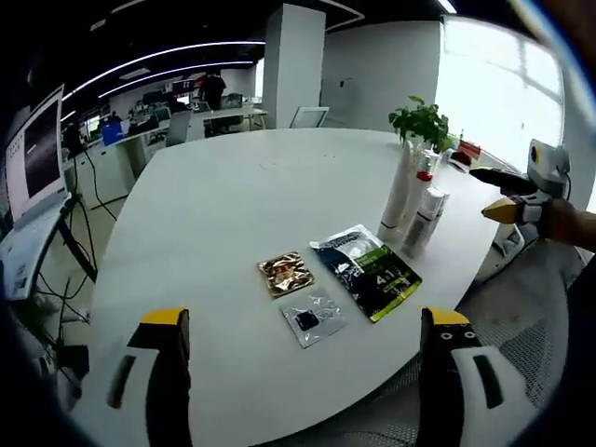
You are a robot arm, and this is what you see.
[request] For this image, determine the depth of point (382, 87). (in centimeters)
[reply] about 226.7 centimeters
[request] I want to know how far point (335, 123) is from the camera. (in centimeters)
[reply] about 333.5 centimeters
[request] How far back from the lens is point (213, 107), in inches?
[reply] about 117.7 inches
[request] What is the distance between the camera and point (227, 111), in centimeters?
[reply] about 246.7 centimeters
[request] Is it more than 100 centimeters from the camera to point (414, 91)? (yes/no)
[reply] yes
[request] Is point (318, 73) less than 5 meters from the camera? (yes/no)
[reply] yes
